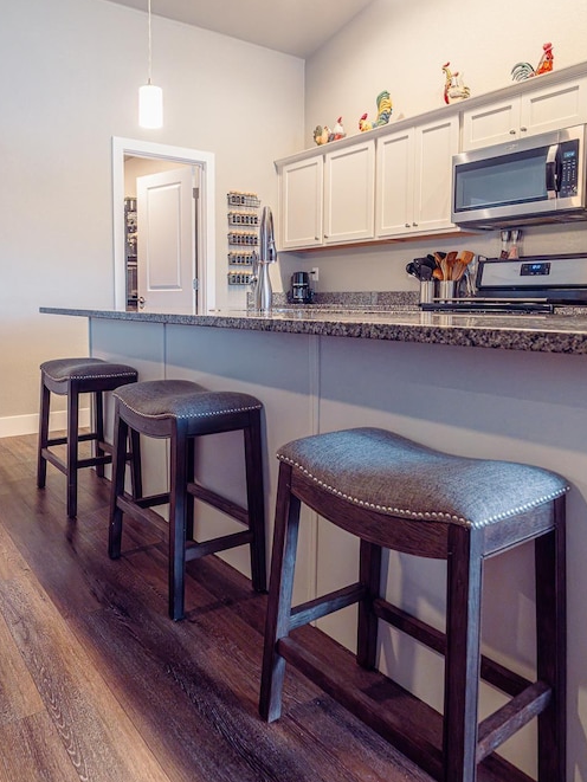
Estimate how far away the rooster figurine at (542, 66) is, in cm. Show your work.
Opposite edges: (512, 81), (554, 52)
Actual size ≈ 29.4 cm
Apparent size = √((554 − 512)² + (81 − 52)²) = 51 px
Focal length ≈ 590 px
Depth = focal length × actual size ÷ apparent size = 590 × 29.4 ÷ 51 = 340.1 cm
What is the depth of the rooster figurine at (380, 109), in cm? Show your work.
Opposite edges: (390, 94), (360, 132)
Actual size ≈ 35.4 cm
Apparent size = √((390 − 360)² + (132 − 94)²) = 48 px
Depth = focal length × actual size ÷ apparent size = 590 × 35.4 ÷ 48 = 435.1 cm
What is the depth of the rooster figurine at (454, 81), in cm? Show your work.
Opposite edges: (449, 62), (451, 104)
Actual size ≈ 27.7 cm
Apparent size = √((451 − 449)² + (104 − 62)²) = 42 px
Depth = focal length × actual size ÷ apparent size = 590 × 27.7 ÷ 42 = 389.1 cm
